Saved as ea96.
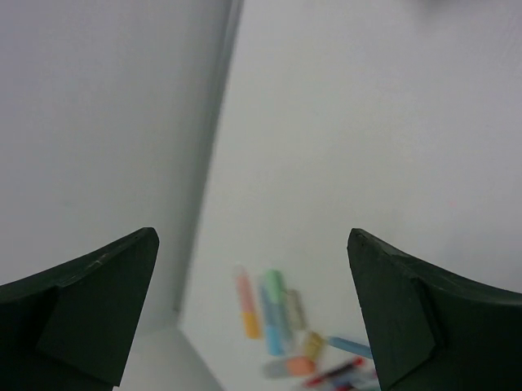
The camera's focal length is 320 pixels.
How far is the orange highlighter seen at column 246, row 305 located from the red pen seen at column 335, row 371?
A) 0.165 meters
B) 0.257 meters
A) 0.165 meters

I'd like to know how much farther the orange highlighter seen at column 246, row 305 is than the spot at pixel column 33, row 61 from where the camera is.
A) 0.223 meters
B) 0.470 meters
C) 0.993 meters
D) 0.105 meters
D) 0.105 meters

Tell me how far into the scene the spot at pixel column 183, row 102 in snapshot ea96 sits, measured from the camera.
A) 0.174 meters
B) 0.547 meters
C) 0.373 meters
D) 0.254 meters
B) 0.547 meters

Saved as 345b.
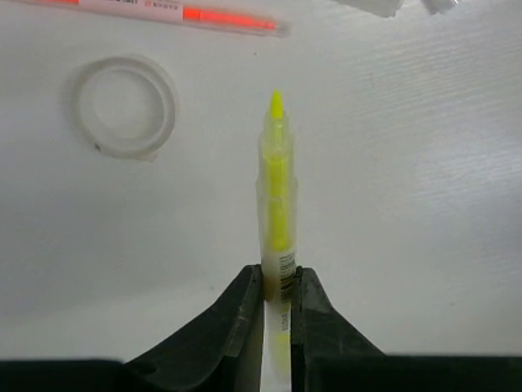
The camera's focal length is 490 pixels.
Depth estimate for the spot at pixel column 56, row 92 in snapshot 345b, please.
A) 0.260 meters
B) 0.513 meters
A) 0.260 meters

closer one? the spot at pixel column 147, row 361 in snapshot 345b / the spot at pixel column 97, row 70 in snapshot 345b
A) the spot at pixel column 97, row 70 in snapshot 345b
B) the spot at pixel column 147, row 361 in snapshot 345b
B) the spot at pixel column 147, row 361 in snapshot 345b

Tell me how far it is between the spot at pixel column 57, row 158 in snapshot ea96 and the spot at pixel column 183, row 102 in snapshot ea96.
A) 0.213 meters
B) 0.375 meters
A) 0.213 meters

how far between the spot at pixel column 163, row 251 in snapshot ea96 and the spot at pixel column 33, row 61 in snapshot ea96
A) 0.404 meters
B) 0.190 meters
A) 0.404 meters

